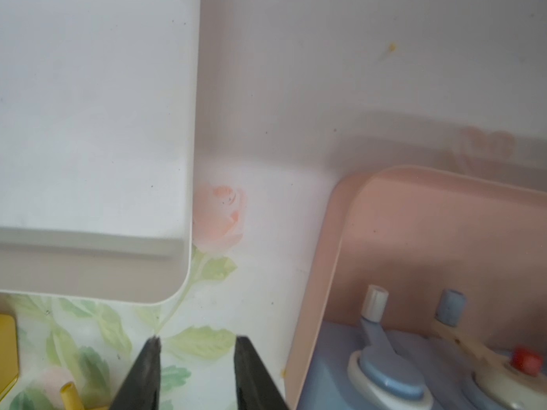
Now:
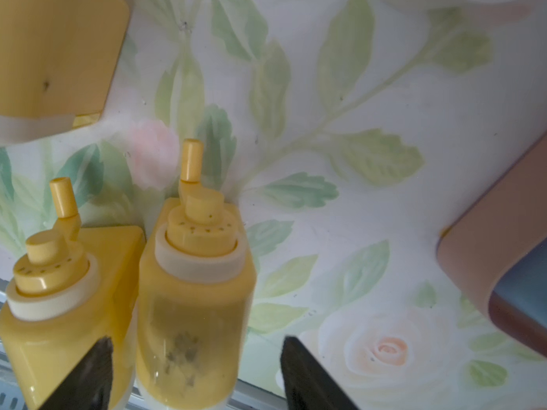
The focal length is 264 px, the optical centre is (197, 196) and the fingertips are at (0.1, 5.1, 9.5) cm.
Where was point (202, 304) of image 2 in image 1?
out of view
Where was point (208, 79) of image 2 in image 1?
[73, 333]
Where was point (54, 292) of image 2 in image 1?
out of view
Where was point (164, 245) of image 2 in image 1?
out of view
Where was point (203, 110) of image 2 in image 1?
[78, 351]
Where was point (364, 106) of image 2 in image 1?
[174, 316]
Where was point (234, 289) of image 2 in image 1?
out of view
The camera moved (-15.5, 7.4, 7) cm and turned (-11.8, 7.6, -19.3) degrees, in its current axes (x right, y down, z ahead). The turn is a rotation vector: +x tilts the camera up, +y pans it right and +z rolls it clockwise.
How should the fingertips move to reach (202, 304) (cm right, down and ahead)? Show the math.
Match in image 1: out of view, so can't triangulate
Estimated depth ≈ 8.7 cm
Right of the camera ≈ 0.2 cm
Down from the camera ≈ 3.3 cm
Offset = (right, down, depth) - fingertips = (0.2, 3.3, 8.7) - (0.1, 5.1, 9.5) = (0.1, -1.8, -0.8) cm
Between the fingers? no
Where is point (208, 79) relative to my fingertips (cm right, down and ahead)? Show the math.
Match in image 1: (73, 333)
Lens distortion: small
Corrected for the turn = (73, 333) rotated by (11.8, -7.6, 19.3) degrees = (7, 225)
Disparity in x = 7 - 208 = -201 px
Pixels from centre = 7 - 197 = -190 px
Depth = (focal length × move right - pixels from centre × move ahead) / disparity = (264 × (-15.5) - (-190) × 7) / (-201) = (-4092 - (-1330)) / (-201) = -2762 / (-201) = 13.7 cm
Right of the camera ≈ 0.6 cm
Down from the camera ≈ -5.7 cm
Offset = (right, down, depth) - fingertips = (0.6, -5.7, 13.7) - (0.1, 5.1, 9.5) = (0.5, -10.8, 4.2) cm
Between the fingers? no
